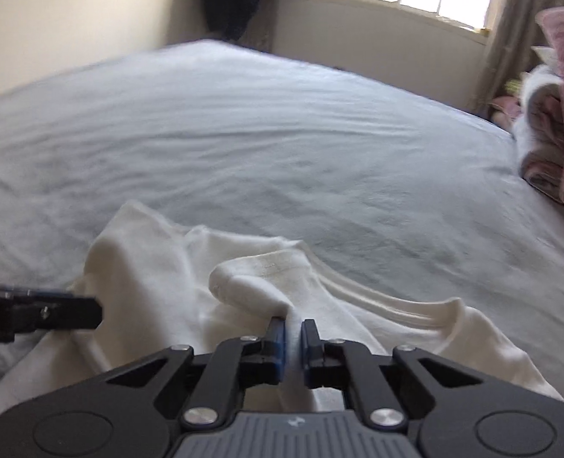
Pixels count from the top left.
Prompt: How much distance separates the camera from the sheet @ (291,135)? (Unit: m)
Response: It's 0.486 metres away.

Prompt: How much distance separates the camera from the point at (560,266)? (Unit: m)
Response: It's 0.297 metres away.

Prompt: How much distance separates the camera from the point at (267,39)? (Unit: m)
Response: It's 2.251 metres away.

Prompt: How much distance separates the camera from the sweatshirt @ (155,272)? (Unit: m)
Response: It's 0.161 metres away.

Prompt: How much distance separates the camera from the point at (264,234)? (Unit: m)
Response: It's 0.281 metres away.

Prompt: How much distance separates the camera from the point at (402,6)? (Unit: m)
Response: It's 1.754 metres away.

